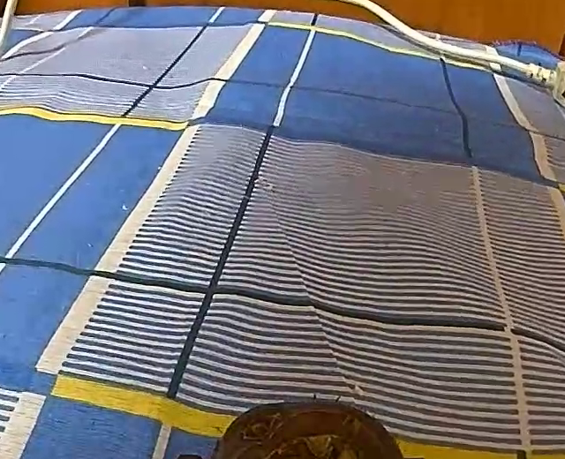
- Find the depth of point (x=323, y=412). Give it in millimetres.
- about 107 mm
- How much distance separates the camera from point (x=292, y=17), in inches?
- about 15.3 in
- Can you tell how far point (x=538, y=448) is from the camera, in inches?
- about 4.9 in
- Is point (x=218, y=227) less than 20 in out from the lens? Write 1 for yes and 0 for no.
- 1
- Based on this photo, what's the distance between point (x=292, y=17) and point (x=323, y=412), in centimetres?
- about 34.4 cm
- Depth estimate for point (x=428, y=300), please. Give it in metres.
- about 0.169 m
